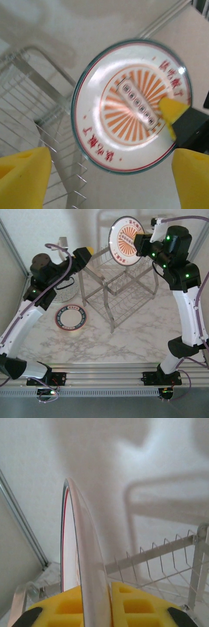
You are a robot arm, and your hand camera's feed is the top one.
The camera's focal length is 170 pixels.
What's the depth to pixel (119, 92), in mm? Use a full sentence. The z-distance from the camera to pixel (119, 92) is 223 mm.
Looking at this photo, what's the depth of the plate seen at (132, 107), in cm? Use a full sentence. From where the picture was taken, the plate seen at (132, 107) is about 23.2 cm away.
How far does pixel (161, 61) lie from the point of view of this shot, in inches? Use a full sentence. From the viewpoint of this photo, pixel (161, 61) is 8.9 in away.
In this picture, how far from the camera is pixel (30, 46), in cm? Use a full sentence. The camera sees pixel (30, 46) at a depth of 42.5 cm.
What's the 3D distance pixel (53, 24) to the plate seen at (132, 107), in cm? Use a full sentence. A string stretched from pixel (53, 24) to the plate seen at (132, 107) would measure 38.9 cm.
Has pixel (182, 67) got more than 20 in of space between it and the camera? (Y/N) N
